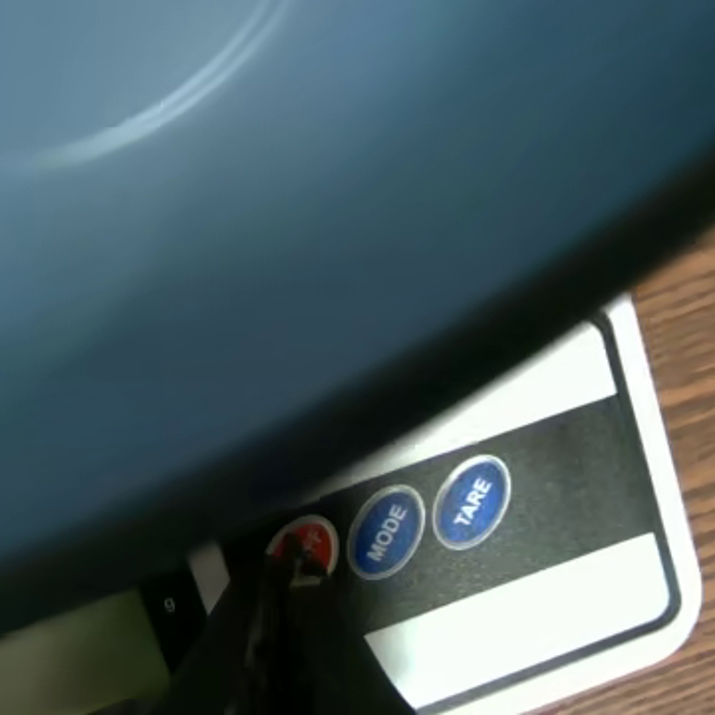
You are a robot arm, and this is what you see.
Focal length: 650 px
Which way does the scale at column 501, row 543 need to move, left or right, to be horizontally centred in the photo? Left.
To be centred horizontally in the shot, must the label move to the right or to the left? Left.
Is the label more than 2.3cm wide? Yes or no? No.
